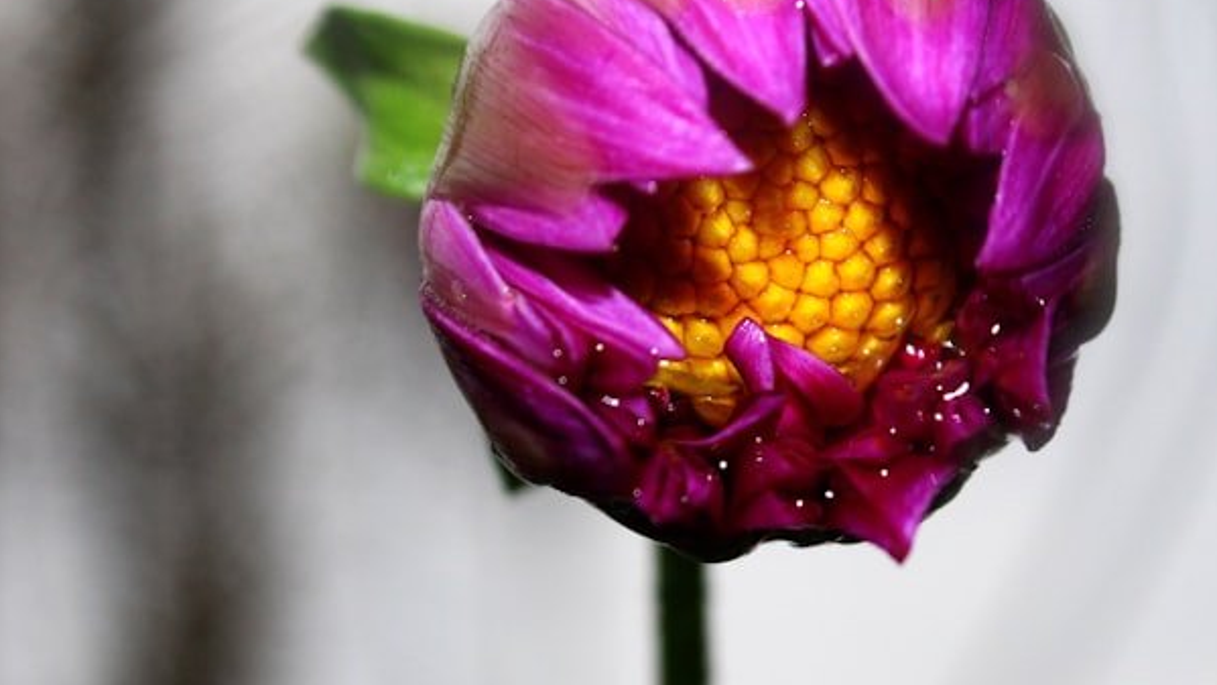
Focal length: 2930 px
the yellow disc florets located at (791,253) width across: 13 mm
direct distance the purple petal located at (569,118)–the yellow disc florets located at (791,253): 11 mm
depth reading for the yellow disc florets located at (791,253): 122 mm
